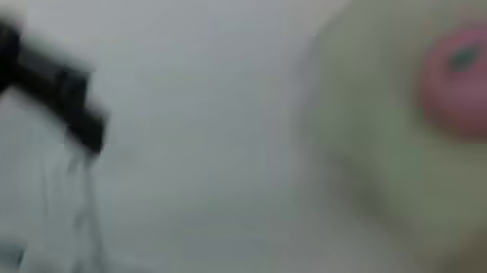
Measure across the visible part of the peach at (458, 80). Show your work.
True size ≈ 6.1 cm
Edges: (458, 29), (458, 133)
Apparent size = 133 - 29 = 104 px
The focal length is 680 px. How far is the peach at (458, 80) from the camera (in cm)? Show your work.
Distance = focal length × true size / apparent size = 680 × 6.1 / 104 = 39.9 cm
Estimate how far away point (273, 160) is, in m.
0.43
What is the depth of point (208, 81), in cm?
48.1
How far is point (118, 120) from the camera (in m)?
0.47
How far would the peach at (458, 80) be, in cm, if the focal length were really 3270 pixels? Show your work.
Distance = focal length × true size / apparent size = 3270 × 6.1 / 104 = 191.8 cm
